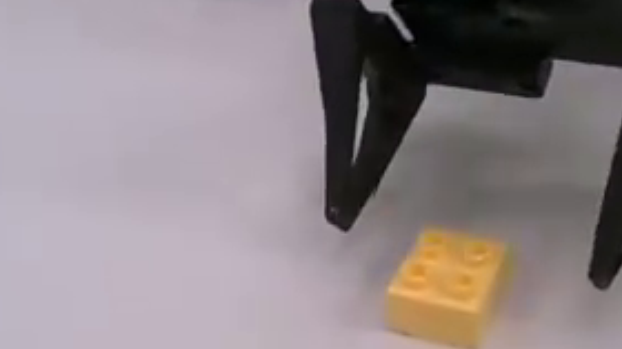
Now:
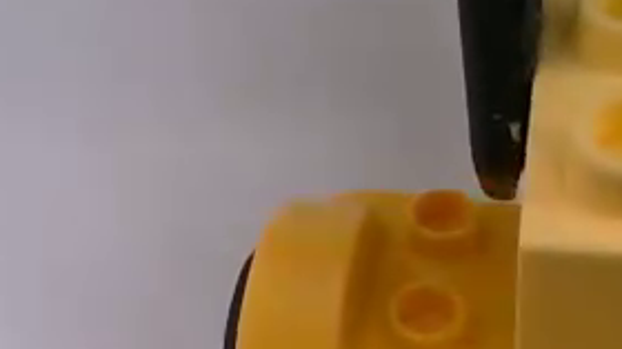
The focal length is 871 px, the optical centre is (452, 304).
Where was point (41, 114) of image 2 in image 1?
out of view
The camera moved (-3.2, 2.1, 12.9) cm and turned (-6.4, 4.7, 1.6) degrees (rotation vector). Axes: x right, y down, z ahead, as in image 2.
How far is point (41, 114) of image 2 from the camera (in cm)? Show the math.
Same point in image 1: out of view, so can't triangulate
Depth by eye ≈ 16.0 cm
